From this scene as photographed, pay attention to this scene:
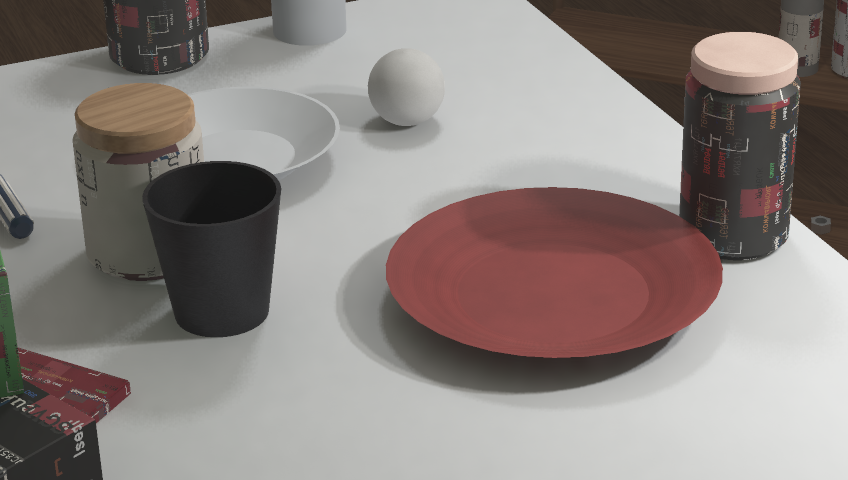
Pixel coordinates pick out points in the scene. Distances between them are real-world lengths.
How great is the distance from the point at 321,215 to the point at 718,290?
0.950 ft

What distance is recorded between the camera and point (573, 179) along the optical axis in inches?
54.87

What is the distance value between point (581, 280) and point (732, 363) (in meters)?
0.12

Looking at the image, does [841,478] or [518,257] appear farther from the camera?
[518,257]

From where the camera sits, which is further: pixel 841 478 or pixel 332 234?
pixel 332 234

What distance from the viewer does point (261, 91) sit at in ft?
4.85

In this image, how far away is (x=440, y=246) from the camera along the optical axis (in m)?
1.29

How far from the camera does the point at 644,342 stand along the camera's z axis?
3.828 ft

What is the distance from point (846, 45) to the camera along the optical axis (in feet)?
8.35

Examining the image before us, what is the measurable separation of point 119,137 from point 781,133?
0.41 meters

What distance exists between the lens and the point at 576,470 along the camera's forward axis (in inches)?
43.18

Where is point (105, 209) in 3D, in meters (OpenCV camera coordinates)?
(-0.201, -0.019, 1.258)

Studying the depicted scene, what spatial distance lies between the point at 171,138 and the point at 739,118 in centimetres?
35.3

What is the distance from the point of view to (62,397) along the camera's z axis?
1154 mm

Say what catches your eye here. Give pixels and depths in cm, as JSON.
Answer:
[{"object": "ball", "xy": [406, 87], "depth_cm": 143.6}, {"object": "plate", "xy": [554, 272], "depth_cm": 127.5}]

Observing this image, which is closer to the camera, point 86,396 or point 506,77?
point 86,396

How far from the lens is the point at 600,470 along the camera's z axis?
1.10 metres

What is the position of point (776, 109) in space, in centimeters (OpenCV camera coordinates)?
(21.8, -8.1, 123.6)
